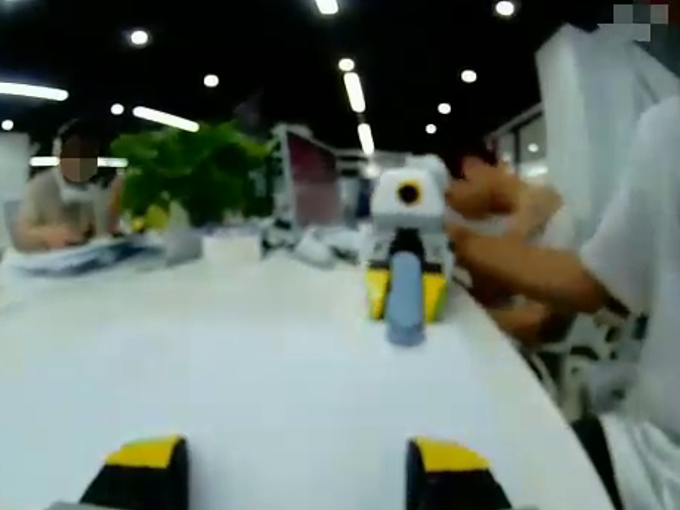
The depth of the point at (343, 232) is 32.7 in.
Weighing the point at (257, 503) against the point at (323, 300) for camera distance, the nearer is the point at (257, 503).
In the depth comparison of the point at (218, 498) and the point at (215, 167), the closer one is the point at (218, 498).
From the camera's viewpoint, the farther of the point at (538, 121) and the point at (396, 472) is the point at (538, 121).
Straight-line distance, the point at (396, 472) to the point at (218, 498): 2.7 in.
